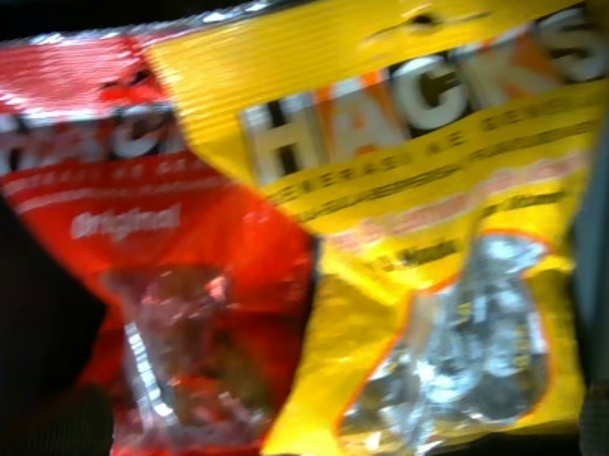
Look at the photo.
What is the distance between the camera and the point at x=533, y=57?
I'd say 10.8 cm.
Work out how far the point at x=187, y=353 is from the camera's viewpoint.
Somewhere near 15.8 cm.
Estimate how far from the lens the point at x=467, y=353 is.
Depth: 14.0 cm.
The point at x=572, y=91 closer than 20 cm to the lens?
yes
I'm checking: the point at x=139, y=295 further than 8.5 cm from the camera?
yes
